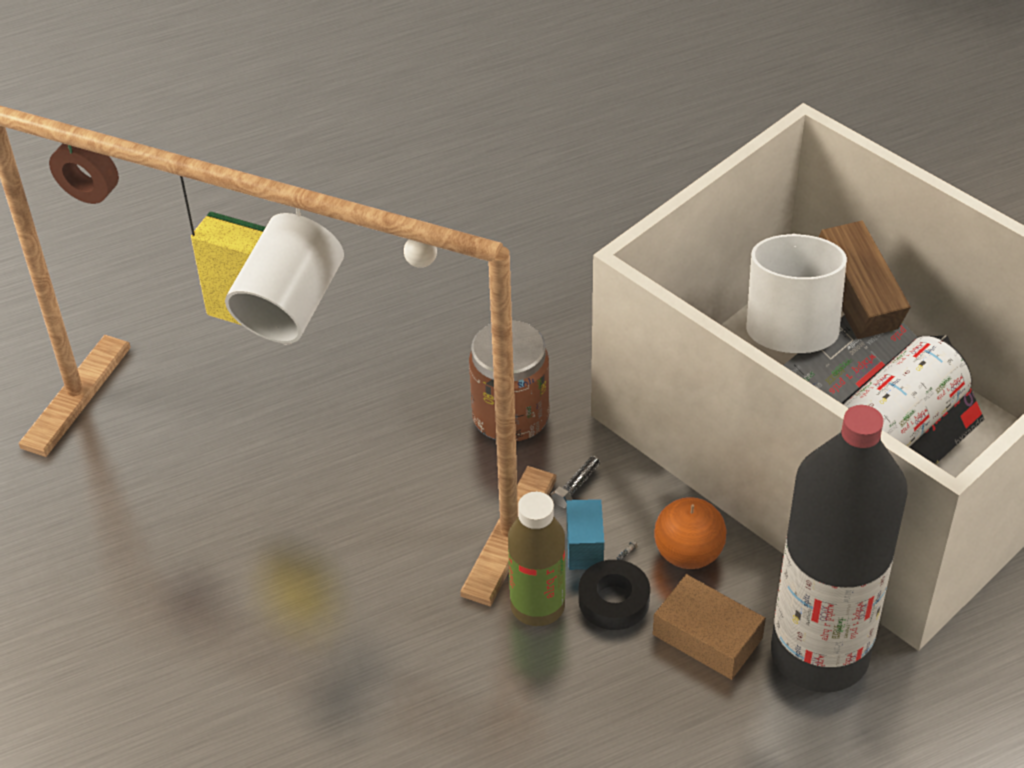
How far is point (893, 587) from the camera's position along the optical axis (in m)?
1.55

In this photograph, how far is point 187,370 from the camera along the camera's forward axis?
6.000ft

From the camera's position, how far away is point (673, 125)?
207.5 cm

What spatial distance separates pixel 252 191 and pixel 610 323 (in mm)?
376

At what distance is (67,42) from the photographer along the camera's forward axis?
7.248 ft

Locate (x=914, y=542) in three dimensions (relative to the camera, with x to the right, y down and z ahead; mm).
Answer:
(338, 133, 1494)

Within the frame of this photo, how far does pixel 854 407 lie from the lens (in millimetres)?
1360

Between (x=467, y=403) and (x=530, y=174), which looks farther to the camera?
(x=530, y=174)

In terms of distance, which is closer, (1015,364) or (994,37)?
(1015,364)

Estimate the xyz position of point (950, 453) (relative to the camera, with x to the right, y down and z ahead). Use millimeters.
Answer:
(425, 67, 1727)

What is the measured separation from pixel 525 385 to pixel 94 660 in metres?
0.47

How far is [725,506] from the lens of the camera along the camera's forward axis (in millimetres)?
1683

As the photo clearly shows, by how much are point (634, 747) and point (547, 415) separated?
37.3 centimetres

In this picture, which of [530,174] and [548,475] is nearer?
[548,475]

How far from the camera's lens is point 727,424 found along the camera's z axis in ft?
5.26

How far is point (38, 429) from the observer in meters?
1.76

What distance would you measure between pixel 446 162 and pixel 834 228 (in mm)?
522
